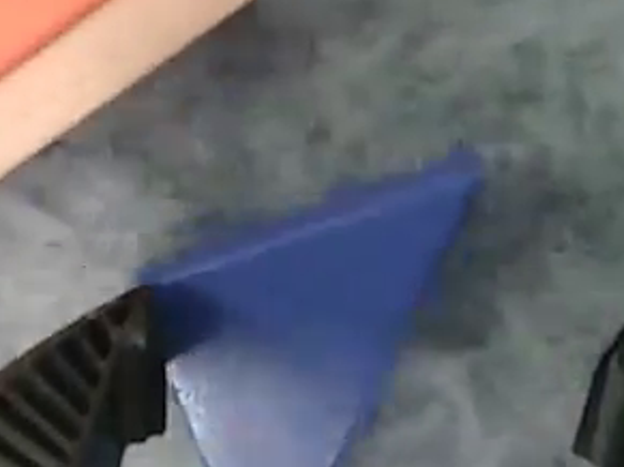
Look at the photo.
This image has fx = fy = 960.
Estimate depth: the dark blue triangle at (299, 326). Report lengths in centimeters. 12.1
Using depth, how far is the spot at pixel (387, 444) from the dark blue triangle at (299, 326)? Report lengths in centimeters. 2.3
Compute the depth of the spot at pixel (239, 99) in camera coordinates. Report lengths in centimeters. 11.9
